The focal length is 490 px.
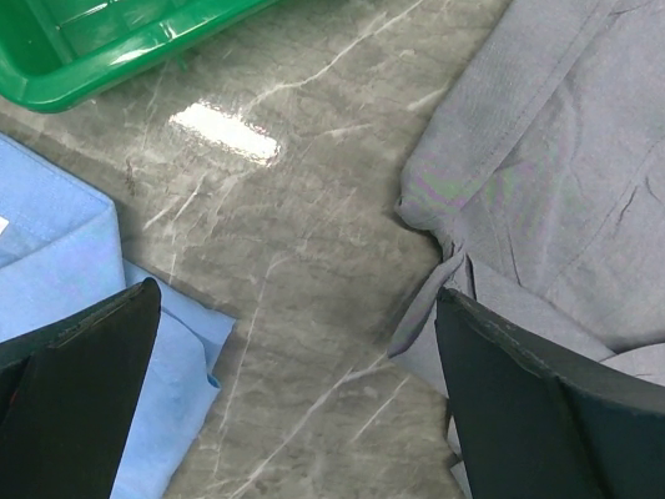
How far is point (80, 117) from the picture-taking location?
228 mm

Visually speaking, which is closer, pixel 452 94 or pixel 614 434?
pixel 614 434

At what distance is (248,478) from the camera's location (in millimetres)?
267

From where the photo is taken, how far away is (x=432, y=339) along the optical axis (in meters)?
0.249

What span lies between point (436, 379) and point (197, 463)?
0.439 feet

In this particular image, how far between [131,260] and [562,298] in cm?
23.5

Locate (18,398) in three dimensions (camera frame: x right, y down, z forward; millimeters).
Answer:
(-52, 25, 79)

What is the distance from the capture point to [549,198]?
0.878 ft

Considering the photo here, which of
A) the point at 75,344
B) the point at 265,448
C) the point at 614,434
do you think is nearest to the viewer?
the point at 614,434

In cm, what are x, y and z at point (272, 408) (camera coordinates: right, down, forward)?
(-3.2, 8.6, 26.4)

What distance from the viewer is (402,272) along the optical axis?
0.269 meters

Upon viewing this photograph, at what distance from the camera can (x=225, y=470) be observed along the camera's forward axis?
0.865 feet

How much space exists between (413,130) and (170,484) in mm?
229

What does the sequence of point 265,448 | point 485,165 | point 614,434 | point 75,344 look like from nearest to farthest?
point 614,434
point 75,344
point 485,165
point 265,448

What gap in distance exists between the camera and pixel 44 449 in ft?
0.285

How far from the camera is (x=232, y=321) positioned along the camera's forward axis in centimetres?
24.4

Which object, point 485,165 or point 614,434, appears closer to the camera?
point 614,434

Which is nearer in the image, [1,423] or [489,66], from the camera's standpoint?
[1,423]

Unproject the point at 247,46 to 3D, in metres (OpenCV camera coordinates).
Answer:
(-0.042, -0.101, 0.238)

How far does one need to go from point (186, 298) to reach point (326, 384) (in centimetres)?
9.0

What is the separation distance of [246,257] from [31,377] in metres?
0.170

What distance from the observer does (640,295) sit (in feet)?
0.950

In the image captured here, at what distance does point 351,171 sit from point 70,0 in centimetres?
15.6
